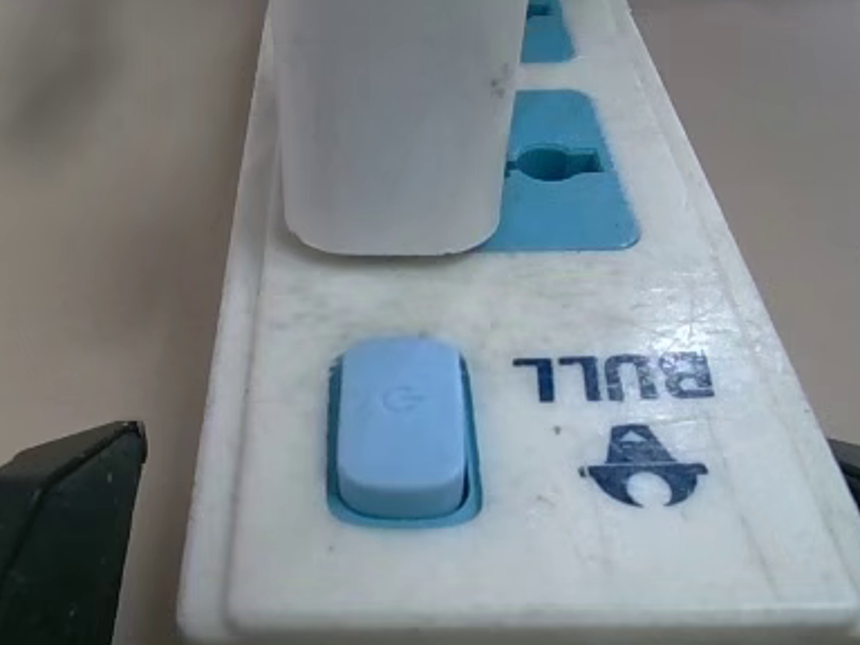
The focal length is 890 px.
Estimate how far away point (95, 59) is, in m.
0.194
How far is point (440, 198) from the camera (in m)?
0.091
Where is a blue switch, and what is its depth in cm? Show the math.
Location: (406, 435)
Edge pixels: (337, 428), (469, 428)
Size in the image = 469 − 337 = 132 px
Physical size ≈ 1.1 cm
Distance from the camera = focal length × physical size ÷ size in the image = 890 × 1.1 ÷ 132 = 7.4 cm
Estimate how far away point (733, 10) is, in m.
0.207
